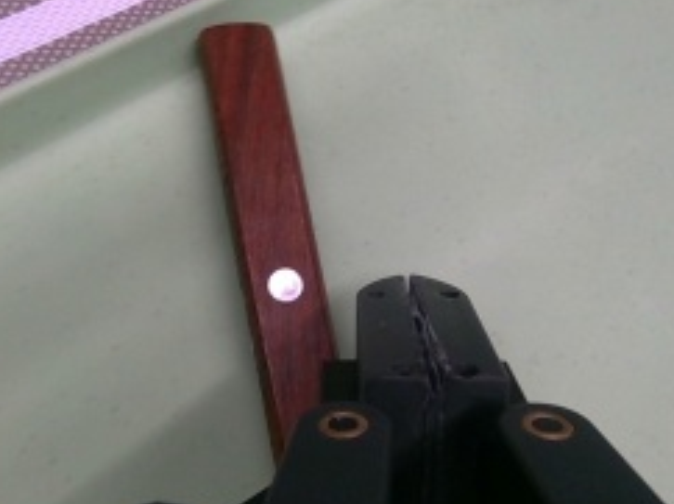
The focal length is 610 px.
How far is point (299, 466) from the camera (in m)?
0.063
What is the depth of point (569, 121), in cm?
15.0
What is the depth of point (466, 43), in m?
0.154
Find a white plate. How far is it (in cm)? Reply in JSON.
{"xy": [625, 143], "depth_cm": 15.1}
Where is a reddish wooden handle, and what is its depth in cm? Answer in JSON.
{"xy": [243, 82], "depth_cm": 12.6}
